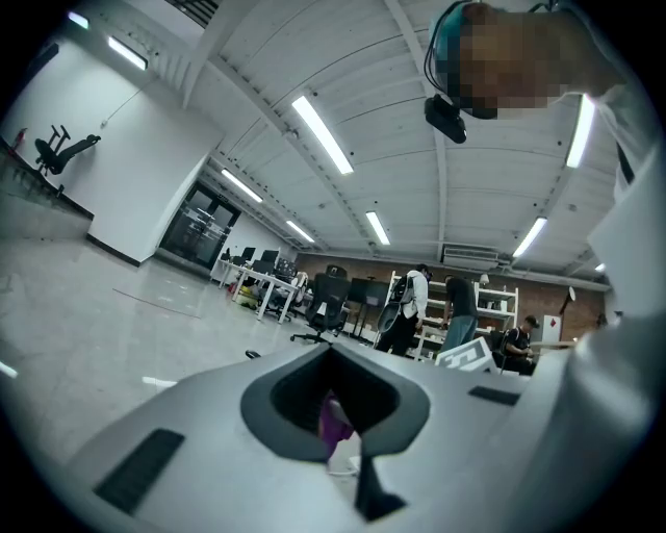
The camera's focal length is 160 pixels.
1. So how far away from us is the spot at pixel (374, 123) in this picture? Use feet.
about 5.1 feet
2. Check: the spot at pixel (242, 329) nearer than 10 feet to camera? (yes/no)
yes
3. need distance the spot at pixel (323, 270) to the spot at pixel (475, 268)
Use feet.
about 15.2 feet
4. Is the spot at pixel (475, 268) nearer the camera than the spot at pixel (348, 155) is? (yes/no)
no
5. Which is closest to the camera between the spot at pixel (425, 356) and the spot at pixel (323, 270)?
the spot at pixel (425, 356)
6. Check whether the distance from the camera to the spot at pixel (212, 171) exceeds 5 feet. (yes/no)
yes
